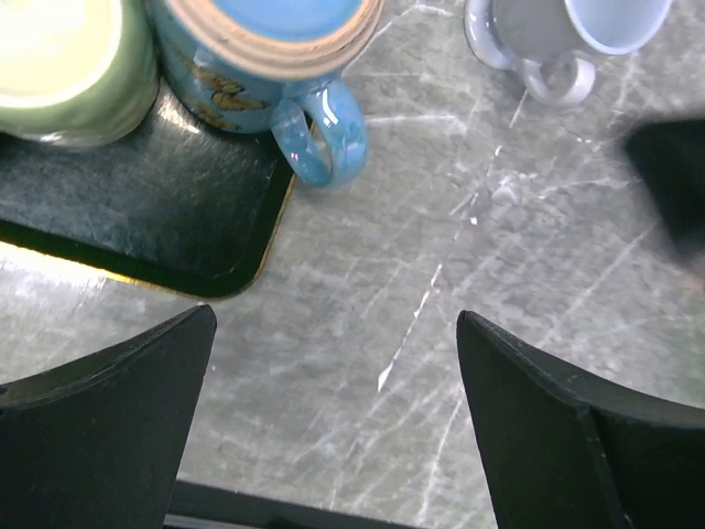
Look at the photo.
To retreat from the black tray near [143, 220], should a gripper at the image's centre head right or left in the picture?
right
Nudge the pale green mug near [55, 55] a little leftward in the picture: are the blue butterfly mug near [264, 44] and the pale green mug near [55, 55] then further apart or closer together?
further apart
Compared with the left side of the image, does the right side show more or less of the pale green mug near [55, 55]?
less
